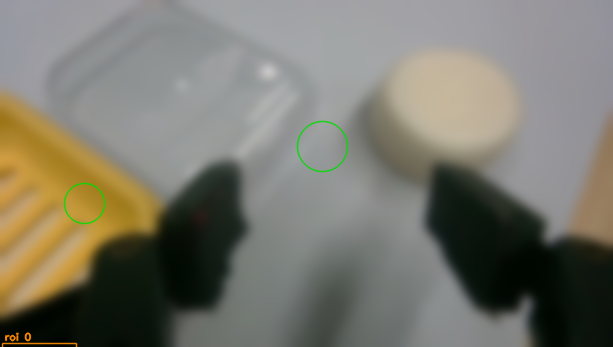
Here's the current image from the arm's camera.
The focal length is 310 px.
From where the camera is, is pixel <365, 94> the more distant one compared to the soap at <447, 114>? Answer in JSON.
{"value": true}
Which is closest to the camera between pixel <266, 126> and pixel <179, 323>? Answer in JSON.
{"value": "pixel <179, 323>"}
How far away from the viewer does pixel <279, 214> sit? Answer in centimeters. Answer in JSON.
{"value_cm": 15.3}
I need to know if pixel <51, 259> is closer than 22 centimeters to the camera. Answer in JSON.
{"value": true}
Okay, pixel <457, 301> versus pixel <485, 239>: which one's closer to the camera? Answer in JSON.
{"value": "pixel <485, 239>"}
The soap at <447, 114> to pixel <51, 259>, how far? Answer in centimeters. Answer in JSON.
{"value_cm": 18.3}
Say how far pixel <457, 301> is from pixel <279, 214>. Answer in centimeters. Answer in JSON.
{"value_cm": 8.8}
